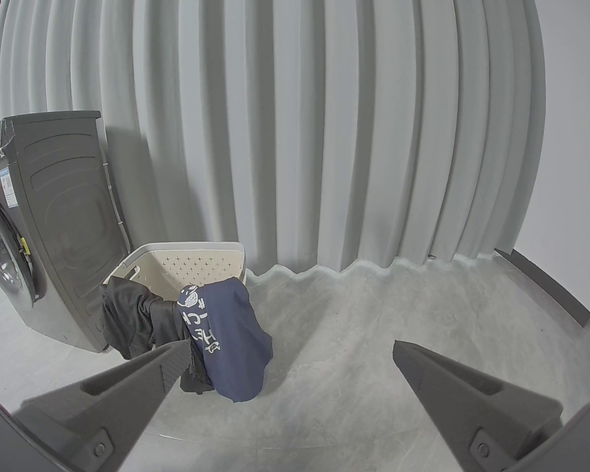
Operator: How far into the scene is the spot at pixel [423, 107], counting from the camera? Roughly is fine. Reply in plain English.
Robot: Measured from the camera, the spot at pixel [423, 107] is 80 centimetres away.
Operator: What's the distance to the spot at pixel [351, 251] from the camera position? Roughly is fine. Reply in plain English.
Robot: The depth of the spot at pixel [351, 251] is 107 centimetres.
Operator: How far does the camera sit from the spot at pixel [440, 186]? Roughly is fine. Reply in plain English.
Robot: Measured from the camera, the spot at pixel [440, 186] is 90 centimetres away.
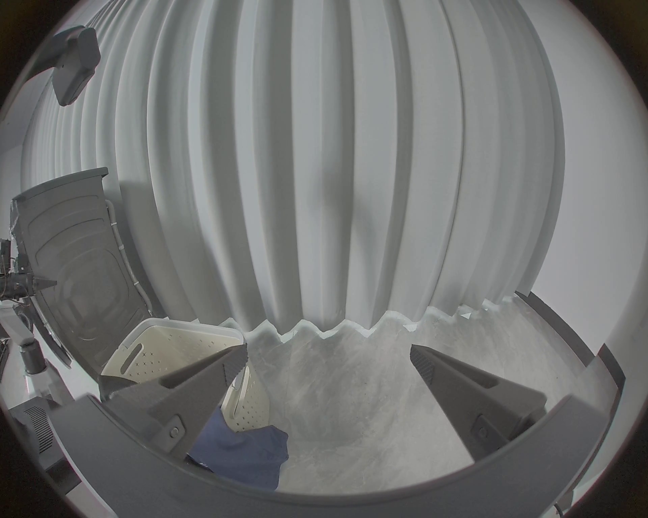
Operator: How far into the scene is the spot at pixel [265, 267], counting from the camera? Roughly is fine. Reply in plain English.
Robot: Measured from the camera, the spot at pixel [265, 267] is 61 centimetres away.
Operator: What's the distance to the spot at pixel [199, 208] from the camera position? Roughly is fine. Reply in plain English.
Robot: The depth of the spot at pixel [199, 208] is 58 centimetres.
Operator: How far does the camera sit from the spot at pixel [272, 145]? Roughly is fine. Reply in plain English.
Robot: Measured from the camera, the spot at pixel [272, 145] is 46 centimetres away.
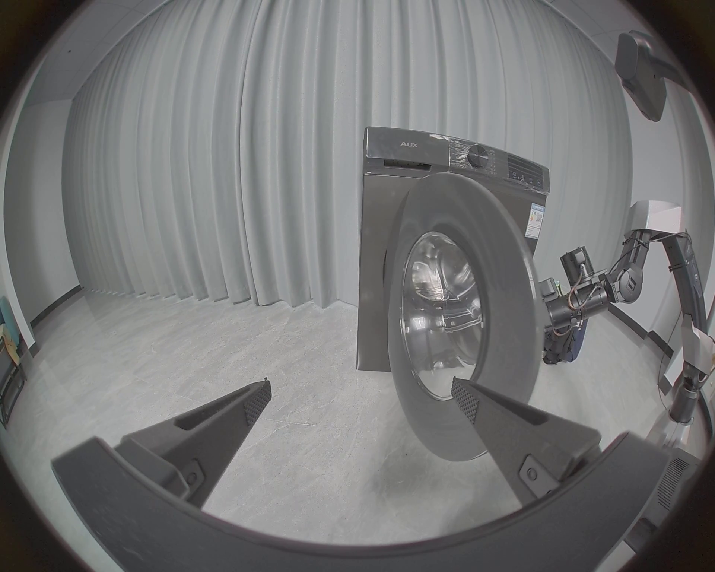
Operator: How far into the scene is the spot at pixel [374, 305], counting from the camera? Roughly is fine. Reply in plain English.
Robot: Measured from the camera, the spot at pixel [374, 305] is 61 centimetres away.
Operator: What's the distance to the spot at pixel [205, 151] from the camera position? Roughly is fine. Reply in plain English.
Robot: The depth of the spot at pixel [205, 151] is 77 centimetres.
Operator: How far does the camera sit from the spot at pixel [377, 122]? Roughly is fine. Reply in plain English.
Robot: Measured from the camera, the spot at pixel [377, 122] is 79 centimetres away.
